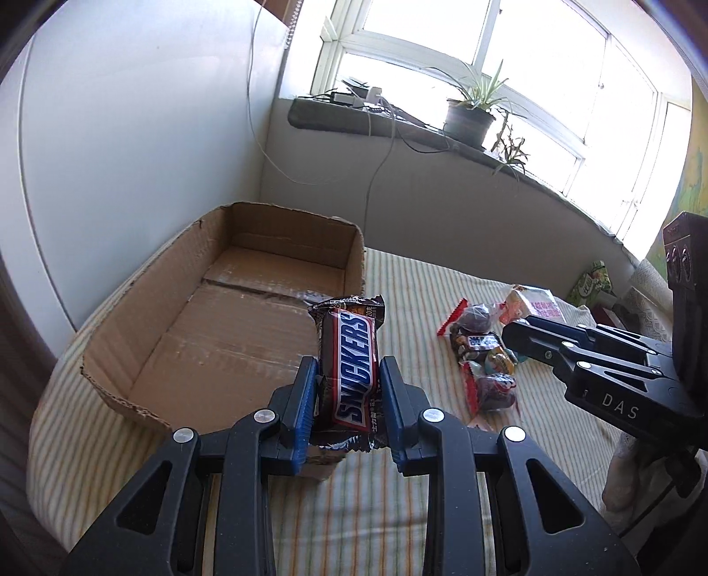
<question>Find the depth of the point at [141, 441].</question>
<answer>128 mm.</answer>
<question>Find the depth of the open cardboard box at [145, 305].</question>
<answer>172 mm.</answer>
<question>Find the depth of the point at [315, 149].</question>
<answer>617 mm.</answer>
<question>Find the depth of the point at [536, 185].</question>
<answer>618 mm.</answer>
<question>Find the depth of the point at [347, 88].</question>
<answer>600 mm.</answer>
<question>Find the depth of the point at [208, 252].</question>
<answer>274 mm.</answer>
